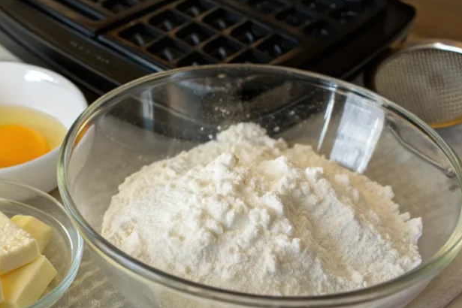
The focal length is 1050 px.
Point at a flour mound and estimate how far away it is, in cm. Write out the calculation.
Position in the image: (261, 218)
Edges: (111, 202), (418, 237)
Size in pixels = sqrt((418 - 111)**2 + (237 - 202)**2) = 309 px
True size ~ 15.4 cm
Distance from the camera = focal length * true size / size in pixels = 1050 * 15.4 / 309 = 52.3 cm
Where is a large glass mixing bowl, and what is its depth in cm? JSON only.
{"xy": [285, 117], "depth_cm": 63.5}
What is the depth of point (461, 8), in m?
0.88
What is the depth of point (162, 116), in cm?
62.6
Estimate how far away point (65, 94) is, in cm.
66.7
